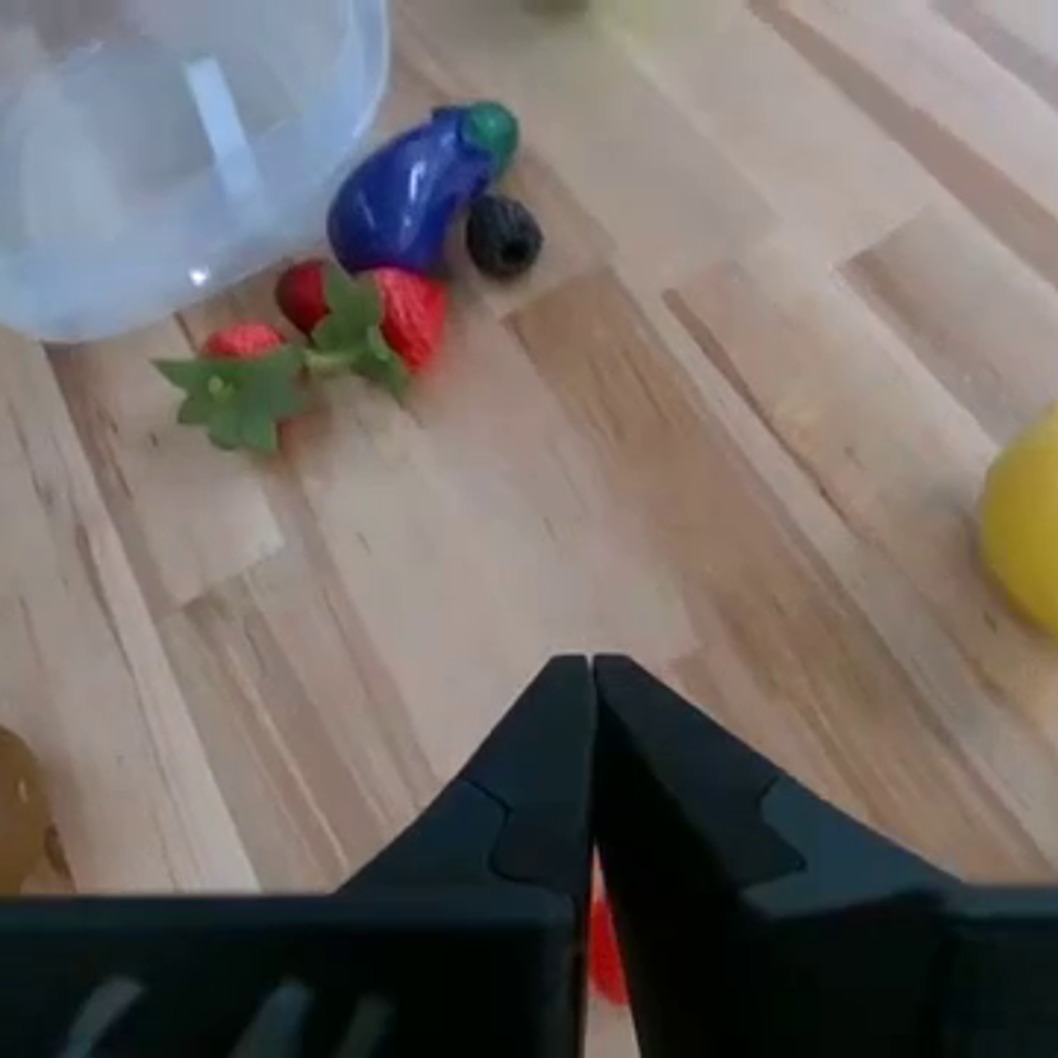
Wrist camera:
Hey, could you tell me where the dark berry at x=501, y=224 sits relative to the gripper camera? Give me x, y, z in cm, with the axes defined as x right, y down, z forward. -0.2, -9.4, 28.8
